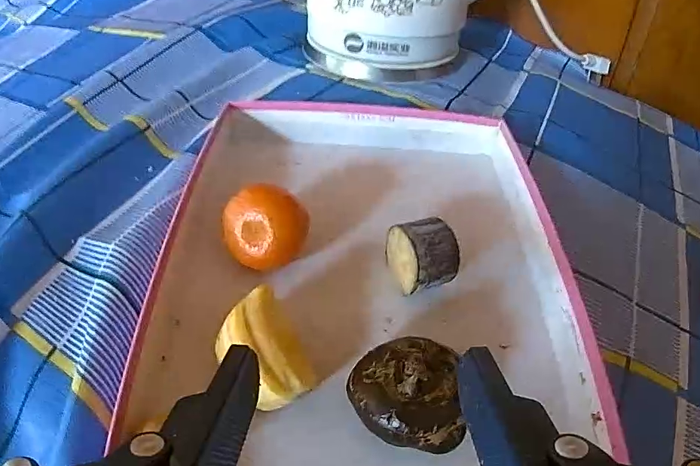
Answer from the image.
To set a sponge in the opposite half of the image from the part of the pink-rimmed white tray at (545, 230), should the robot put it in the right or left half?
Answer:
Left.
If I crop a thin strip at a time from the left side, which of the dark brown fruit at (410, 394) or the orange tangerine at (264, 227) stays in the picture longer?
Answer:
The dark brown fruit.
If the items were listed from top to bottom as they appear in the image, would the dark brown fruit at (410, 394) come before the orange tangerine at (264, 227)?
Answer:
No.
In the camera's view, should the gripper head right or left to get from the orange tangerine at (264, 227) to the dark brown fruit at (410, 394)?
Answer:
Right.
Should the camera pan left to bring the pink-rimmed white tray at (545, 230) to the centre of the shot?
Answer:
No.
